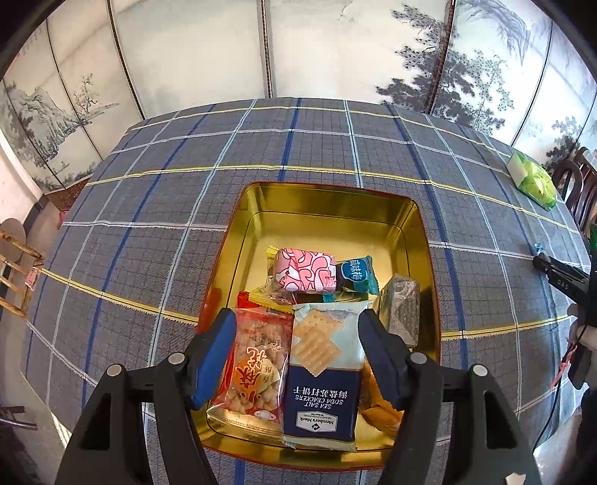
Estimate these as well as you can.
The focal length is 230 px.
Along the camera's viewing axis, pixel <163, 325> is 19.4 centimeters out.
From where the picture was taken, pixel <297, 259> is about 17.2 centimeters away.
Checking pixel <483, 191> against pixel <379, 303>, the farther from the camera turns out to be pixel <483, 191>.
The camera sees pixel <469, 151> at a depth of 35.2 centimeters.
